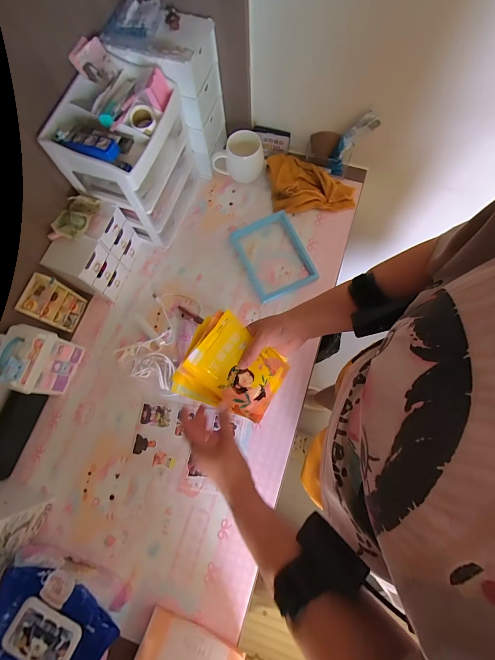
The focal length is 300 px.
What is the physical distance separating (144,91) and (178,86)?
0.253 ft

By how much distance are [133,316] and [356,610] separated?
0.586 m

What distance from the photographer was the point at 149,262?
68.1 centimetres

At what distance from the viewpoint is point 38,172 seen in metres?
0.536

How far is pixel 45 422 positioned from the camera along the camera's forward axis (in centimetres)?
58.8

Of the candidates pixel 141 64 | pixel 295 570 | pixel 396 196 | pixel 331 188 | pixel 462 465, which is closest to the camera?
pixel 462 465

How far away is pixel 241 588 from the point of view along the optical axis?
504mm

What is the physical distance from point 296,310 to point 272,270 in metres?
0.223

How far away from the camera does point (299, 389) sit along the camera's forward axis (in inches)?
22.63

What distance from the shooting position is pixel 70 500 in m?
0.547

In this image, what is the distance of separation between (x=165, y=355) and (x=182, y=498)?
0.880 ft

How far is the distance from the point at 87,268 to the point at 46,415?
307 mm

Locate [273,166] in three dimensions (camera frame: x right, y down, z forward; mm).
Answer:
(64, -397, 716)

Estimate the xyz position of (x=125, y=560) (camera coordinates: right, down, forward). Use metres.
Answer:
(-0.212, 0.400, 0.514)

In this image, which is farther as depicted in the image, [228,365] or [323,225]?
[323,225]

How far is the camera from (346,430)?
38.0cm

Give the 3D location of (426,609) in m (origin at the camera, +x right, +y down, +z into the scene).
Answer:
(0.096, 0.149, 0.158)

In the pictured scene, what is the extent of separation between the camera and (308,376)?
57.7 centimetres

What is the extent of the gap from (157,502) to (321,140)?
864 millimetres

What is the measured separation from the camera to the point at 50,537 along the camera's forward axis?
528 mm

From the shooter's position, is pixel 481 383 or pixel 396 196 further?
pixel 396 196

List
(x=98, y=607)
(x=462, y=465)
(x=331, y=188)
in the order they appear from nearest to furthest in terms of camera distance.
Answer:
(x=462, y=465) → (x=98, y=607) → (x=331, y=188)
